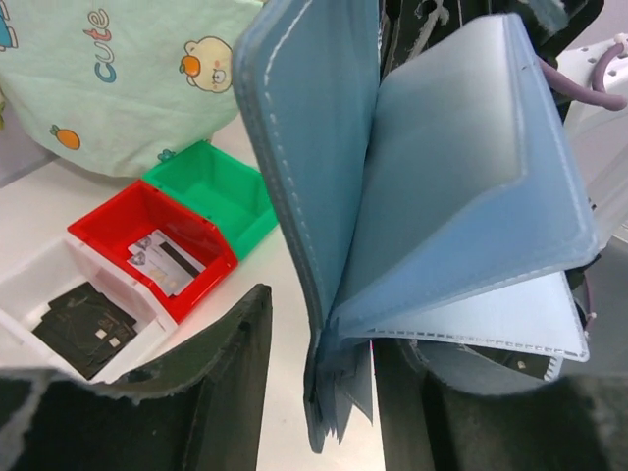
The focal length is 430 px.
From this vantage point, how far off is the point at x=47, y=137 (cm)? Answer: Seen from the camera, the point at x=47, y=137 lies at a depth of 60.5 cm.
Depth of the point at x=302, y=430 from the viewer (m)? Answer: The point at x=302, y=430 appears at a camera distance of 0.497 m.
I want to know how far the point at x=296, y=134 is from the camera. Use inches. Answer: The point at x=296, y=134 appears at a camera distance of 3.4 in.
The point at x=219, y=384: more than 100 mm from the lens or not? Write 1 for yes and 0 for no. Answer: 0
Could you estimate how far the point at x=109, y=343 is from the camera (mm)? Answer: The point at x=109, y=343 appears at a camera distance of 521 mm.
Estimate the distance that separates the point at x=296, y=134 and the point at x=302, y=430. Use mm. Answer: The distance from the point at x=296, y=134 to the point at x=302, y=430 is 481 mm.
